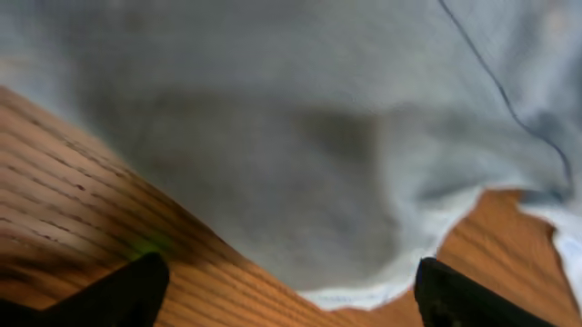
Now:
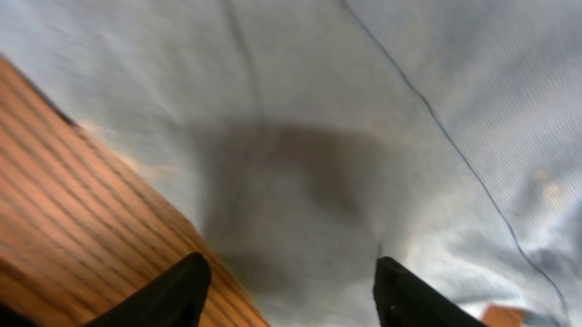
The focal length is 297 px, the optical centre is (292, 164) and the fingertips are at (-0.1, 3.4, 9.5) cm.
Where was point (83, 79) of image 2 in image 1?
out of view
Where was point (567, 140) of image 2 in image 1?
out of view
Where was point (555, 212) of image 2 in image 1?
[556, 56]
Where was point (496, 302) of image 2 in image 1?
[488, 185]
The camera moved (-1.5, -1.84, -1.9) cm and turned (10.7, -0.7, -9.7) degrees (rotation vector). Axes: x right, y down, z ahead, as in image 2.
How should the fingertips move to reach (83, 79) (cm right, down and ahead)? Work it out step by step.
In image 1: out of view, so can't triangulate
Estimated depth ≈ 8.2 cm
Right of the camera = (x - centre x) × depth / focal length = (83 - 292) × 8.2 / 297 = -5.8 cm
Down from the camera = (y - centre y) × depth / focal length = (79 - 164) × 8.2 / 297 = -2.3 cm
From the fingertips = (right, down, depth) - fingertips = (-5.8, -2.3, 8.2) - (-0.1, 3.4, 9.5) = (-5.7, -5.7, -1.3) cm
Between the fingers? no
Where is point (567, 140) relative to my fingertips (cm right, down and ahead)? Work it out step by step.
In image 1: out of view, so can't triangulate
Estimated depth ≈ 9.0 cm
Right of the camera = (x - centre x) × depth / focal length = (567 - 292) × 9.0 / 297 = 8.3 cm
Down from the camera = (y - centre y) × depth / focal length = (140 - 164) × 9.0 / 297 = -0.7 cm
From the fingertips = (right, down, depth) - fingertips = (8.3, -0.7, 9.0) - (-0.1, 3.4, 9.5) = (8.4, -4.1, -0.5) cm
Between the fingers? no
